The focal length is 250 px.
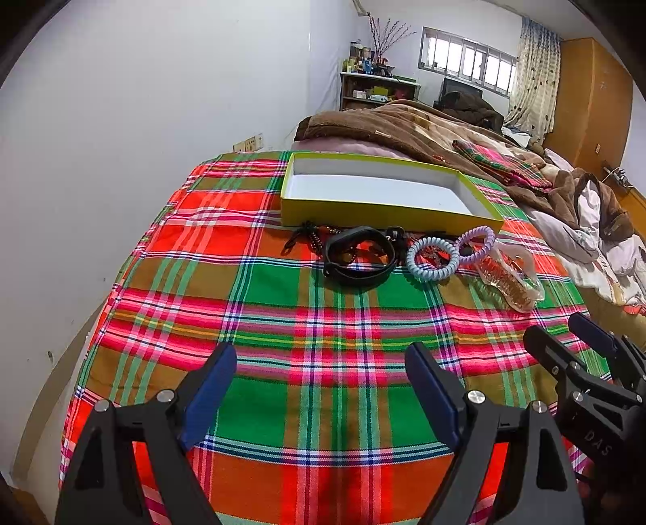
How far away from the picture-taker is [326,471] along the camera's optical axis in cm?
11.0

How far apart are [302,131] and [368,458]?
2.160ft

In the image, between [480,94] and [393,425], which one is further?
[480,94]

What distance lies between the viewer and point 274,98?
1.160 meters

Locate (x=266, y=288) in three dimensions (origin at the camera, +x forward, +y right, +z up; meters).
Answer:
(0.204, -0.044, -0.009)

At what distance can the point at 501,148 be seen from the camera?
1.105 m

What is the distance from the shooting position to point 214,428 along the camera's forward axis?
0.405 ft

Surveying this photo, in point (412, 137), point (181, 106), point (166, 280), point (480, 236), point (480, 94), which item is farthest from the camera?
point (480, 94)

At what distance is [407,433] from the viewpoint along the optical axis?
125mm

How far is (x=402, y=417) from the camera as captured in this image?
134 millimetres

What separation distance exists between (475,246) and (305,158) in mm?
268

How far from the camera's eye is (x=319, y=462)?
0.374ft

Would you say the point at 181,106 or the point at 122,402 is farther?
the point at 181,106

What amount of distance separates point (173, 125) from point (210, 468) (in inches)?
40.69

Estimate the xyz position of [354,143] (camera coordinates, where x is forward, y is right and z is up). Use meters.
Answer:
(0.515, 0.083, 0.315)

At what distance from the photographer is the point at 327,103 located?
5.742ft

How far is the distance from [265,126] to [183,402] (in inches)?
58.65
